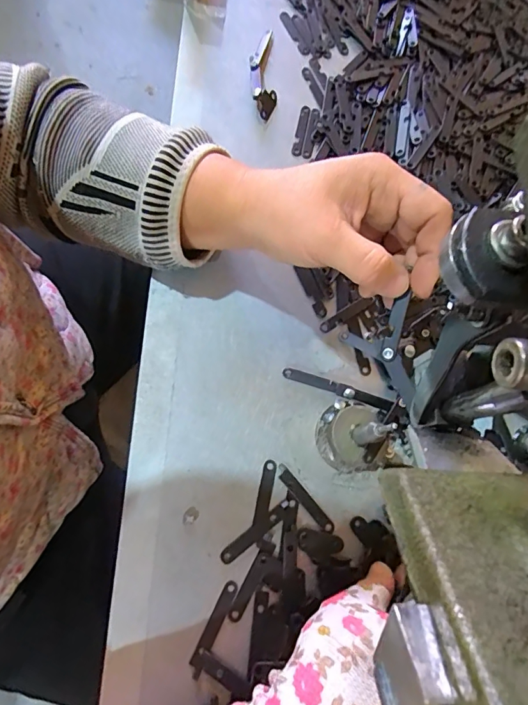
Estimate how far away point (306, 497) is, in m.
0.286
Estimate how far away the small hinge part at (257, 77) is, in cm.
38.0
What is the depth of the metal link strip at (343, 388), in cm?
30.9
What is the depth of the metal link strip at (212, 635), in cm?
26.5
